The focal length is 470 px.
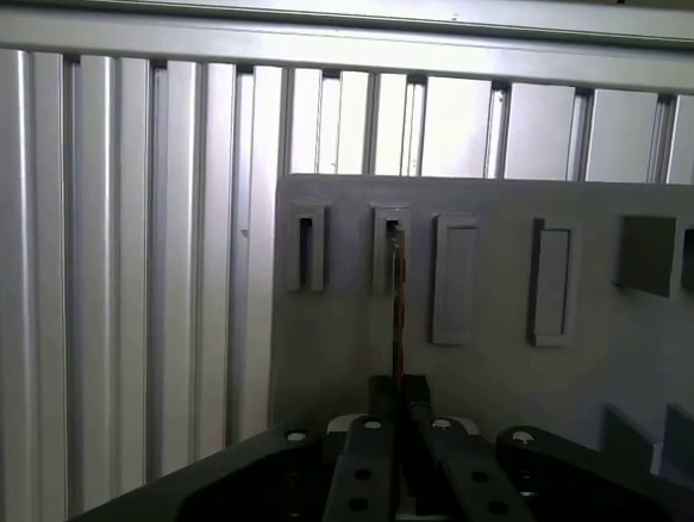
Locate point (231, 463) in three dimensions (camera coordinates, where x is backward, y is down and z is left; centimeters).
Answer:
(-9.7, 4.1, 2.4)

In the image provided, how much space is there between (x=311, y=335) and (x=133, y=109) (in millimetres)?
133

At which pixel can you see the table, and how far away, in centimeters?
[133, 272], 22.8 centimeters

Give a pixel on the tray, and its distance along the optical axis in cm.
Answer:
(336, 331), 22.1 cm

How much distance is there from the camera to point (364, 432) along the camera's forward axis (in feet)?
0.37

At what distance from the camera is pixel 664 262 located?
18.4 centimetres

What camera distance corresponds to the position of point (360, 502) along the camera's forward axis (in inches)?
3.21

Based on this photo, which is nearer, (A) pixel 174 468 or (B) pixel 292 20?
(B) pixel 292 20

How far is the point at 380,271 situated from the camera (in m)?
0.21

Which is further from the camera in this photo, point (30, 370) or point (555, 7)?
point (30, 370)

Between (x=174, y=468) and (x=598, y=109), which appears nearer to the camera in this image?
(x=598, y=109)

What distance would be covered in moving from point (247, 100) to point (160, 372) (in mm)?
138

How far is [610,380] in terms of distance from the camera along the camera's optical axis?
221 mm

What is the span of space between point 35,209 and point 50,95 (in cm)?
5.3

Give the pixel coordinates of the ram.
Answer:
(396, 312)

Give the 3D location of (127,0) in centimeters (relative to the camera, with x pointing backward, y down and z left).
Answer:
(-21.2, -11.6, 9.8)

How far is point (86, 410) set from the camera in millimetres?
236

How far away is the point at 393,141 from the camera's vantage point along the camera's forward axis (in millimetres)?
218

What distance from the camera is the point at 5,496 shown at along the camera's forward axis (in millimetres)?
242

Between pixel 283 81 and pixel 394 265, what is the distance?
0.322 feet
